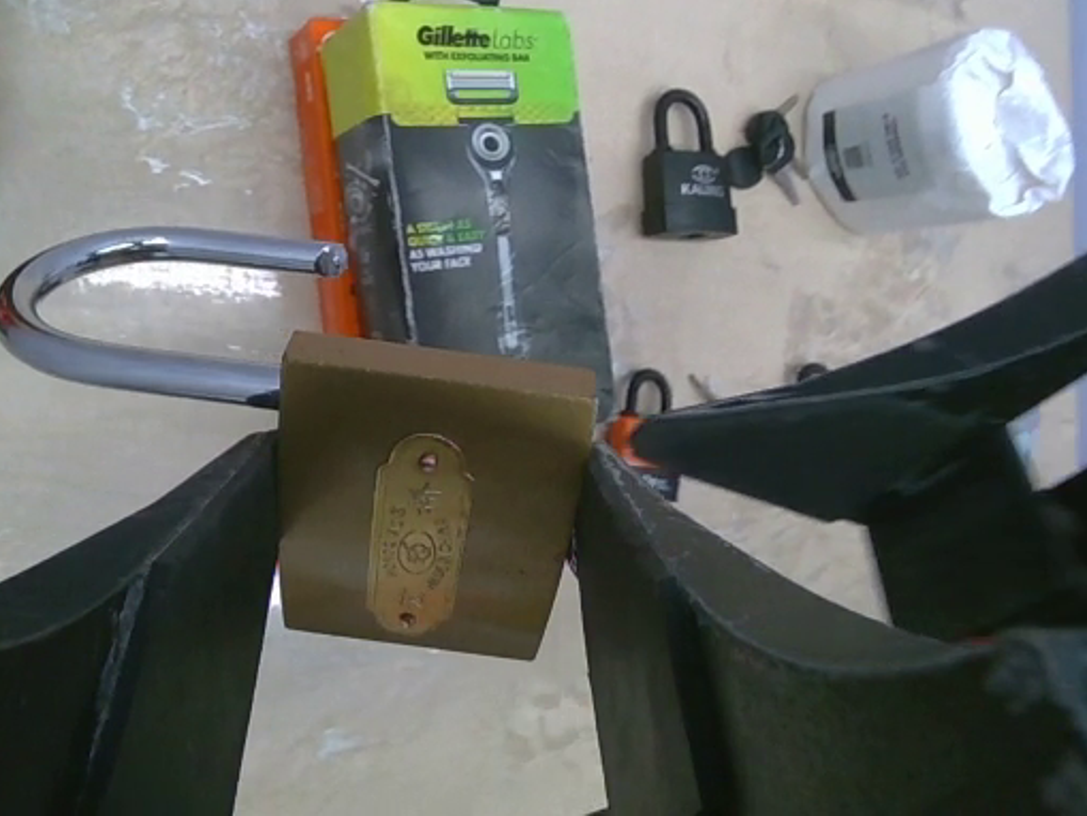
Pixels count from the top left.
How wide is the black padlock at (688,171) from the gripper's point of view? Tell me briefly.
Answer: My estimate is 4.9 centimeters.
In three-dimensional space, how far apart are the brass padlock at (434,496) and the black padlock at (688,171)? Tell me briefly.
Answer: Best guess: 37.7 centimeters.
